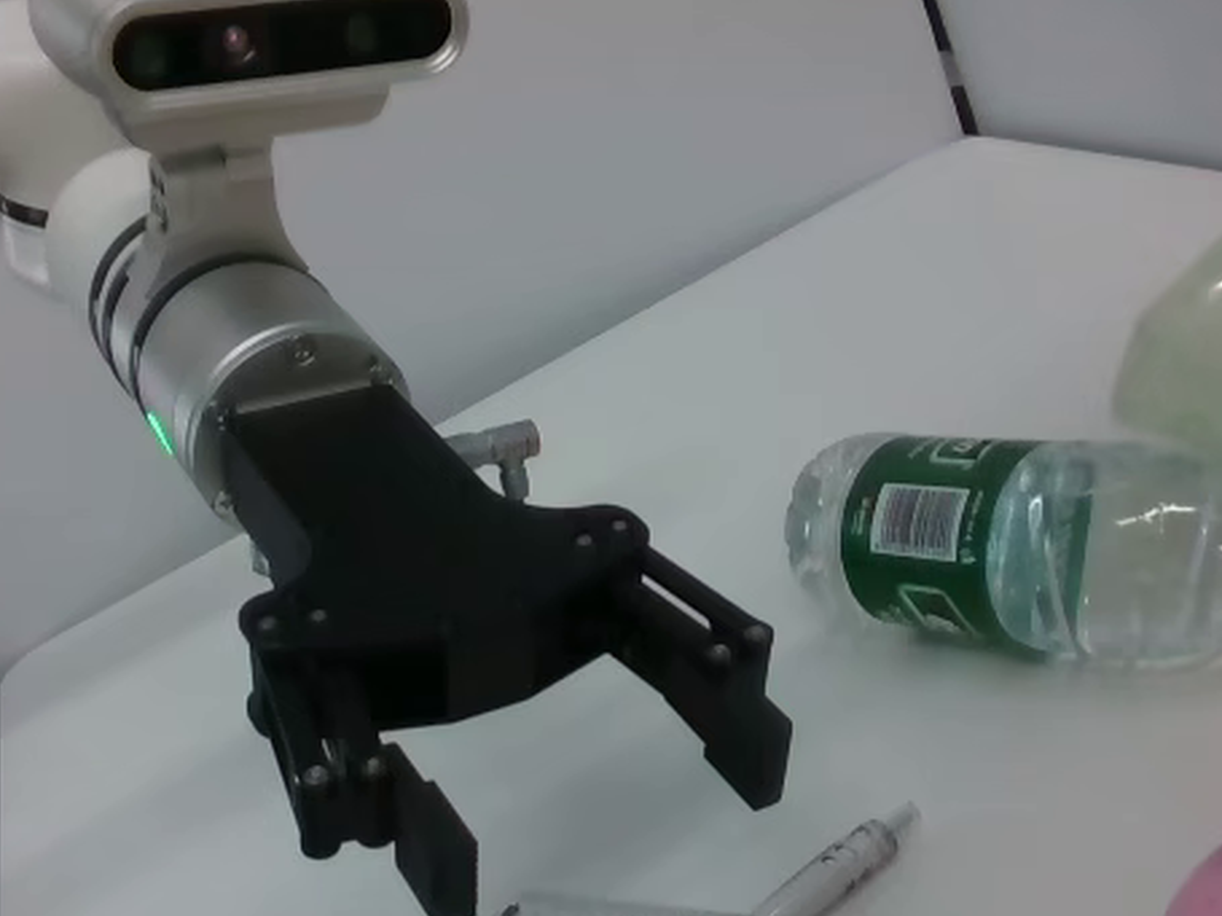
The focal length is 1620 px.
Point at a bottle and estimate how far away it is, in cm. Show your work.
Location: (1102, 554)
Edge pixels: (1080, 658), (1088, 443)
Size in pixels = √((1088 − 1080)² + (658 − 443)²) = 215 px
Real size ≈ 5.9 cm
Depth = focal length × real size ÷ size in pixels = 1620 × 5.9 ÷ 215 = 44.5 cm
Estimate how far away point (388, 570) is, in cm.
32.9
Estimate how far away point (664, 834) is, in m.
0.48
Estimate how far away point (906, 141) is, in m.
0.92
